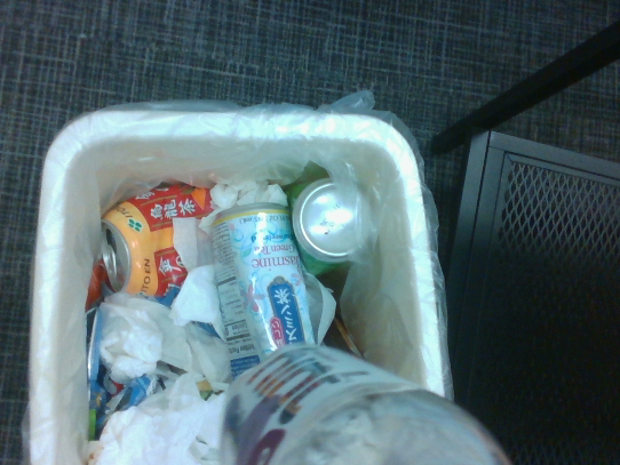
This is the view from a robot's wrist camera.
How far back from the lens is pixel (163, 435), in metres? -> About 0.497 m.
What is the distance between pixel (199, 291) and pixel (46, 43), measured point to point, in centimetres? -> Around 42.2 cm.
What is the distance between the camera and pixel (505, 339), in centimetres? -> 76.8 cm from the camera.
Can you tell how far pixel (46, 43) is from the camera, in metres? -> Maybe 0.791 m.
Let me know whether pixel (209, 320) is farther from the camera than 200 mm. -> yep
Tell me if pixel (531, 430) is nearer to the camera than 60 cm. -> nope
